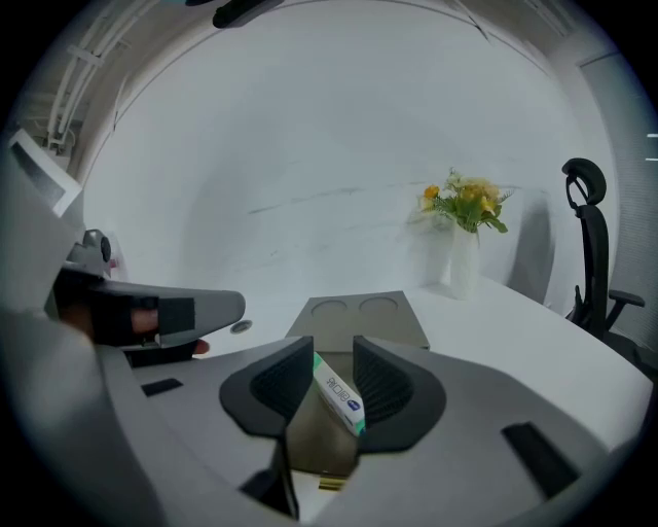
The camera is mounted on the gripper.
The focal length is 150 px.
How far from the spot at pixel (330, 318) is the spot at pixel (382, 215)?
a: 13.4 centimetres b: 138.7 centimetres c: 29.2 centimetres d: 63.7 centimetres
c
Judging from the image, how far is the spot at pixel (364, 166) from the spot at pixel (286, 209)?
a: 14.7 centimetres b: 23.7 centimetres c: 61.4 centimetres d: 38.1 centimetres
b
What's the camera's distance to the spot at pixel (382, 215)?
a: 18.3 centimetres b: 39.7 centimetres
b
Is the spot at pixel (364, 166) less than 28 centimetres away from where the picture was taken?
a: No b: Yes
a
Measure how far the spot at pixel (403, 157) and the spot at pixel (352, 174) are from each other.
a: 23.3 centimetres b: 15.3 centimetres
b
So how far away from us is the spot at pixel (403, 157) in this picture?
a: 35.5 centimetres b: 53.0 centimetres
a
